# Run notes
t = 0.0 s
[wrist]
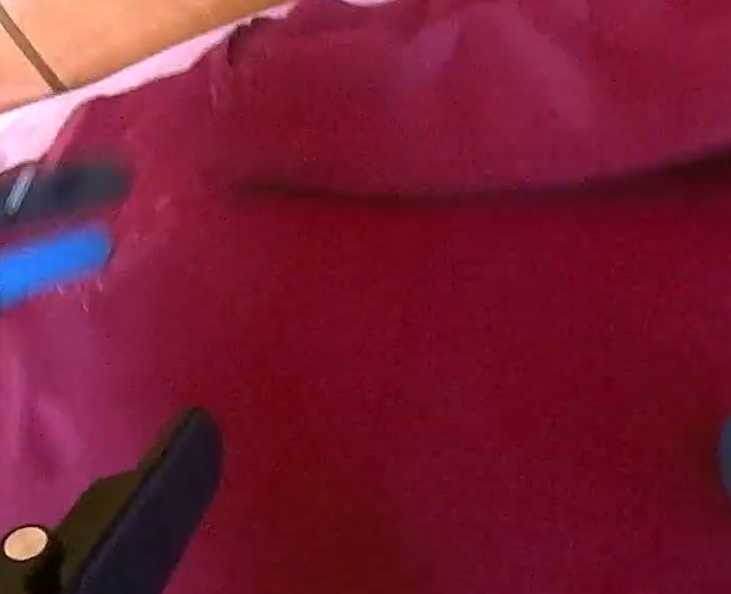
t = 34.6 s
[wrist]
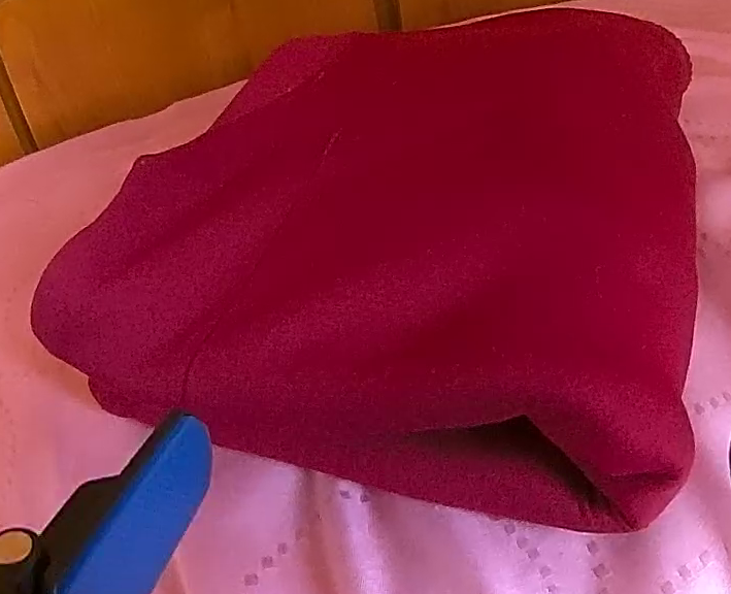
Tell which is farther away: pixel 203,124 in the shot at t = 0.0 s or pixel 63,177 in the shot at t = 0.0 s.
That's pixel 203,124 in the shot at t = 0.0 s.
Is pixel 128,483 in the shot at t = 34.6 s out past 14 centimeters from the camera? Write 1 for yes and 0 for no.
0
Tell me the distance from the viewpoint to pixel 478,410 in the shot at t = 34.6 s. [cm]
About 13.5 centimeters.
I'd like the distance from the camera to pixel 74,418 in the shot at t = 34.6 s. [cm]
Looks like 21.4 centimeters.
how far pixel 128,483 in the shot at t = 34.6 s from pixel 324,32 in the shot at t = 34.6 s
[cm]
Around 57.2 centimeters, point to point.
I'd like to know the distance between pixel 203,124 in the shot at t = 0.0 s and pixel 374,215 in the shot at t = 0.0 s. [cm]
Looks like 14.6 centimeters.
